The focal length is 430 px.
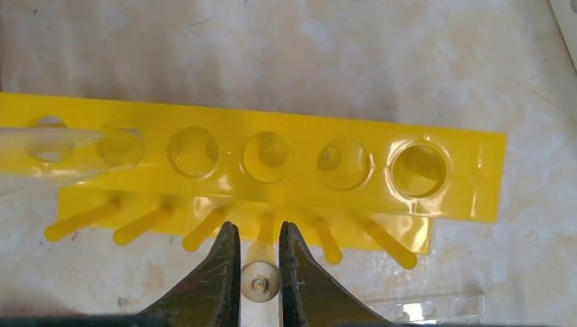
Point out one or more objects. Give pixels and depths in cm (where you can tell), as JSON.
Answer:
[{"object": "counter", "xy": [253, 21], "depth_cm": 26.8}, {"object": "wider glass tube", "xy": [4, 165]}, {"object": "tube rack", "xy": [452, 156], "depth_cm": 18.0}, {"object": "small clear tube", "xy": [261, 280]}]

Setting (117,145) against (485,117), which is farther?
(485,117)

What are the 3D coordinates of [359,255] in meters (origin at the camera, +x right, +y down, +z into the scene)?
(0.045, 0.059, 0.276)

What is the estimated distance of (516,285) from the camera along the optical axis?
0.908 feet

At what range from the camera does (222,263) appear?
0.102 m

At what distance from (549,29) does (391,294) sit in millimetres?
192

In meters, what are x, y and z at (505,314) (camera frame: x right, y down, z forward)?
(0.140, 0.098, 0.278)

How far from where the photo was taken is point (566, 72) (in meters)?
0.270

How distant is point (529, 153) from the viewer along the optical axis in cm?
27.3

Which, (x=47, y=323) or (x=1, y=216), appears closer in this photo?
(x=47, y=323)

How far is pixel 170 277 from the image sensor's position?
0.276 meters

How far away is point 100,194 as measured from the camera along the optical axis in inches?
10.10

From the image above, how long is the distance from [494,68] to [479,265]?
4.90 inches

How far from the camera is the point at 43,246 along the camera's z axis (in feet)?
0.901

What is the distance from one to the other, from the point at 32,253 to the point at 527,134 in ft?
1.072

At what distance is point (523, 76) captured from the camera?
0.886 ft

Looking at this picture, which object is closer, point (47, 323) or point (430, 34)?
point (47, 323)

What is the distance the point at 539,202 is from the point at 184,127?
227 millimetres
